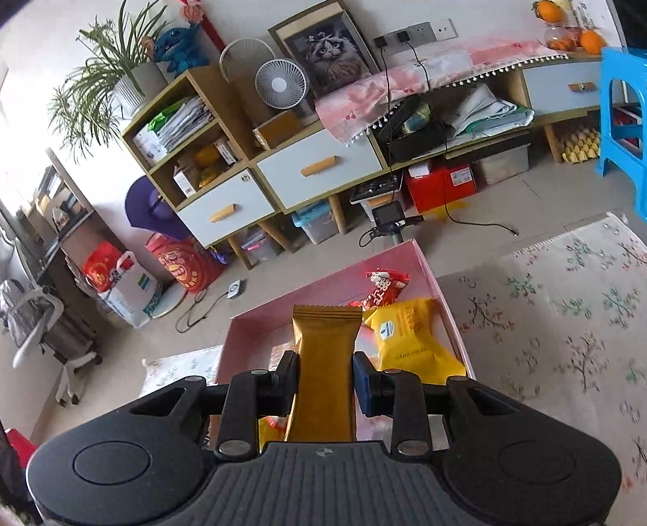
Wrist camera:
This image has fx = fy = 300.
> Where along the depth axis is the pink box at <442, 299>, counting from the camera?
9 inches
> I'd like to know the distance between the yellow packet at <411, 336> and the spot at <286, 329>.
8 inches
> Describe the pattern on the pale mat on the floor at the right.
Small red and green plant sprigs
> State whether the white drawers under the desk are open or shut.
The white drawers are shut.
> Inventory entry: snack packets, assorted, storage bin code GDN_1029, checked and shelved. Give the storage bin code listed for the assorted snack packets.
The storage bin code is GDN_1029.
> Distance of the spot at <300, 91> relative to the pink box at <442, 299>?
35 inches
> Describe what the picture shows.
A black gripper holds a shiny gold packet over a pink box of colourful packets, in a room with a long wooden desk, a potted plant and a framed cat picture.
